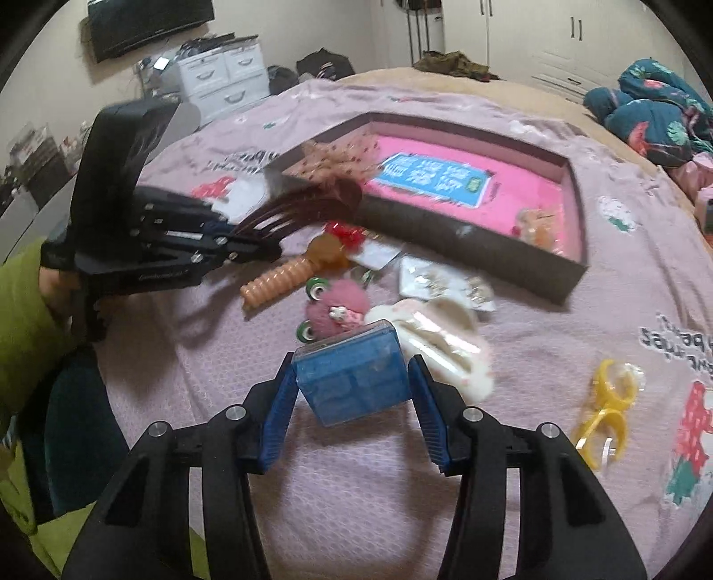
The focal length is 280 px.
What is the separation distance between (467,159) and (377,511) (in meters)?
0.369

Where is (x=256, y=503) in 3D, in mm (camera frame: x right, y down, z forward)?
(-50, 106, 101)

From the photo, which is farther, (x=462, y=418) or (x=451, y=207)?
(x=451, y=207)

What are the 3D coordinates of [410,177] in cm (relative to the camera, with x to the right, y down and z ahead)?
(6.1, -12.6, 27.7)

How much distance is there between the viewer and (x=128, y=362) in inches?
6.42

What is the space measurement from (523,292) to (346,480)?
16.7cm

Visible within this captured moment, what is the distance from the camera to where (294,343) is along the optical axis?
16.4 centimetres

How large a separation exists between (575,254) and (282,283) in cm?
22.7

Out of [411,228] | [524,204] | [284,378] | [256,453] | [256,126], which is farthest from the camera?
[256,126]

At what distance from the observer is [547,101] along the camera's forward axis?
0.716 metres

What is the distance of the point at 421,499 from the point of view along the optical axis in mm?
97

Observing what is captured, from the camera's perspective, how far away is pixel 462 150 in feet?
1.058

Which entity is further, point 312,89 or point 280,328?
point 312,89

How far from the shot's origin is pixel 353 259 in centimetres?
19.7

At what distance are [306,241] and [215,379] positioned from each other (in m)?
0.132

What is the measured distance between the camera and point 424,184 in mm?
268

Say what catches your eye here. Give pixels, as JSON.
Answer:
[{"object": "small clear blue case", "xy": [356, 383]}]

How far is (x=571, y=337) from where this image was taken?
139 millimetres
